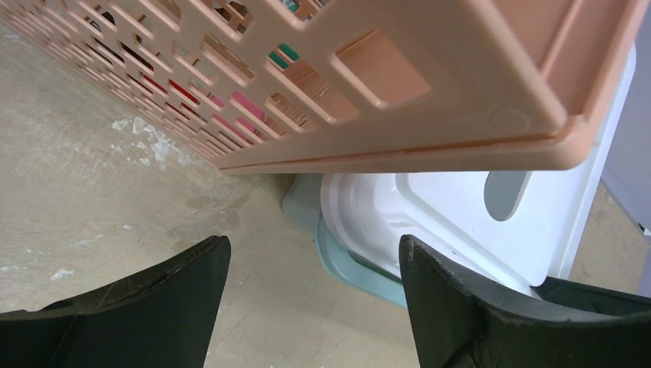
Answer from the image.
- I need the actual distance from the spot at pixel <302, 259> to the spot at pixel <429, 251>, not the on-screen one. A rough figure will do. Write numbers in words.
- Twenty-two centimetres
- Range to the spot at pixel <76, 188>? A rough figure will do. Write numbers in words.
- Twenty-four centimetres
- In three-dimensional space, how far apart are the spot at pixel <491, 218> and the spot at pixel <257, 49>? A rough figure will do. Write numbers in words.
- Nineteen centimetres
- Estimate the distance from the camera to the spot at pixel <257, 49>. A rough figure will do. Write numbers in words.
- Seven centimetres
